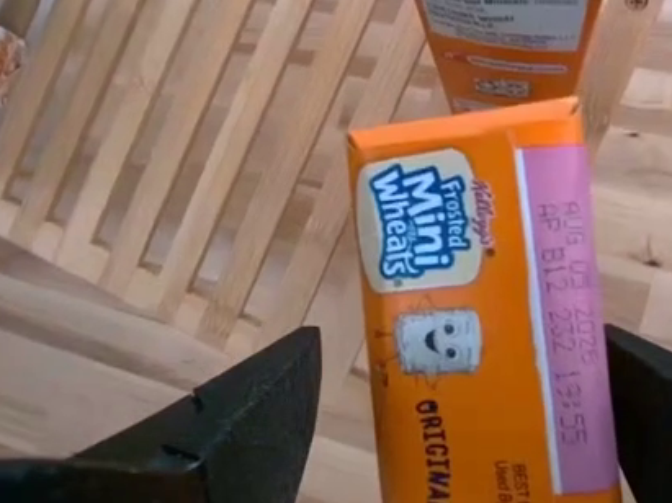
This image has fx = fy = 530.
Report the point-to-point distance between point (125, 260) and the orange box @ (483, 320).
20.7 centimeters
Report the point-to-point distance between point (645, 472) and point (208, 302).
19.2 centimeters
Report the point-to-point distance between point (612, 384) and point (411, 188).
5.0 centimeters
